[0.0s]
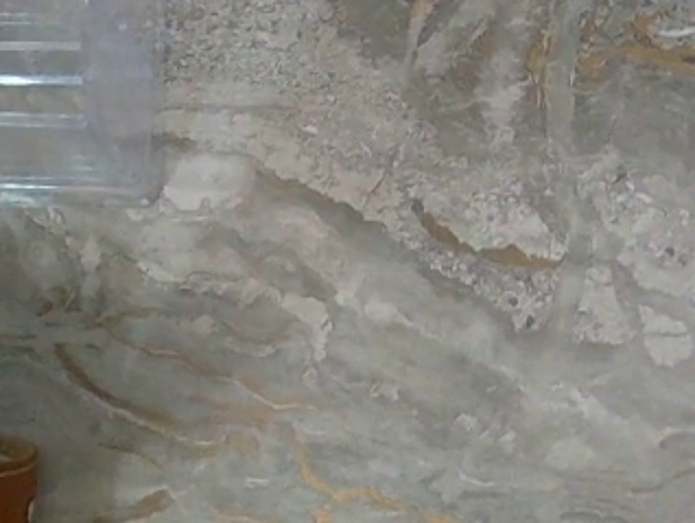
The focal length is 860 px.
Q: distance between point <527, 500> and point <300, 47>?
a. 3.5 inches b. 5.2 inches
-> b. 5.2 inches
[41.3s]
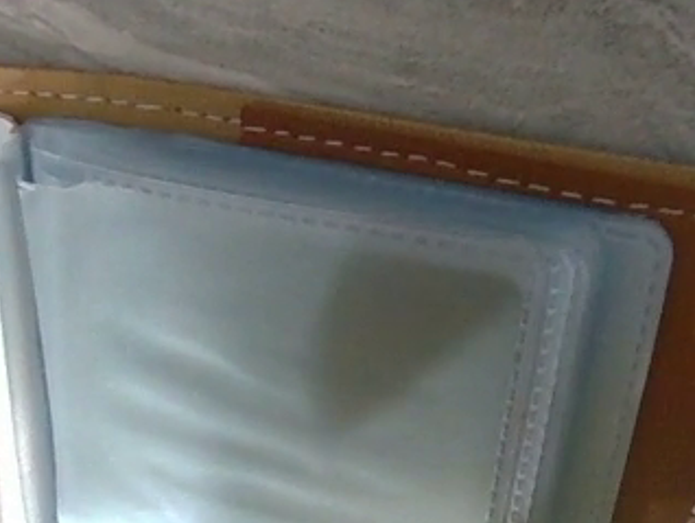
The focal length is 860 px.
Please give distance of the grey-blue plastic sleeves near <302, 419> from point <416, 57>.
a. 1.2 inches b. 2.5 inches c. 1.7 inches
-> c. 1.7 inches
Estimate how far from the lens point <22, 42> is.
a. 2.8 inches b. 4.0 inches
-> b. 4.0 inches
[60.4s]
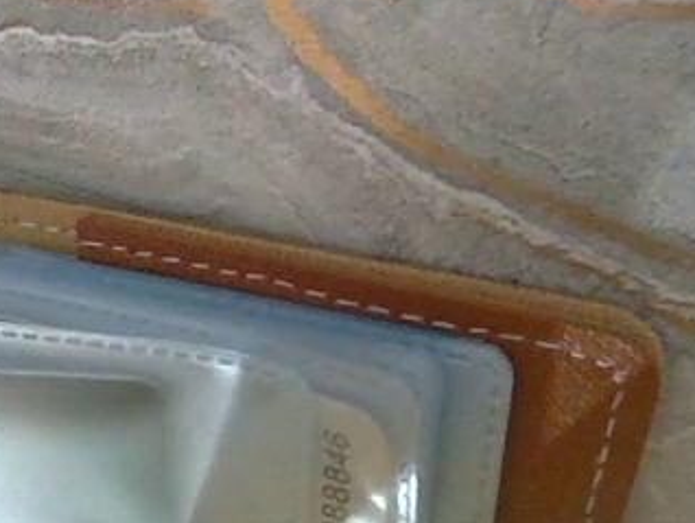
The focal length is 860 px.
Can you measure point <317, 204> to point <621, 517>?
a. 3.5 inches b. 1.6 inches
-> b. 1.6 inches
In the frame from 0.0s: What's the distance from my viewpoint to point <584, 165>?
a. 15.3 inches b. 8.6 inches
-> b. 8.6 inches
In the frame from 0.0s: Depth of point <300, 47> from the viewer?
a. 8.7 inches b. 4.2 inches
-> a. 8.7 inches
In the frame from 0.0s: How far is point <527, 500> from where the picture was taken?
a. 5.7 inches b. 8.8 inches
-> b. 8.8 inches
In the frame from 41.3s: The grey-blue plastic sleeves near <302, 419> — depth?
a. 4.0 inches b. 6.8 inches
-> a. 4.0 inches
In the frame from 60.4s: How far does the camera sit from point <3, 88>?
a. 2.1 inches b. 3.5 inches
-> b. 3.5 inches
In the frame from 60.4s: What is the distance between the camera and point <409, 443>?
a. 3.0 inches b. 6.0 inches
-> a. 3.0 inches
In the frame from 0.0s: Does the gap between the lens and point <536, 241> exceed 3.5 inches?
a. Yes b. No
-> a. Yes
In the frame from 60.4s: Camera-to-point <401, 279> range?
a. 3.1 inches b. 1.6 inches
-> a. 3.1 inches
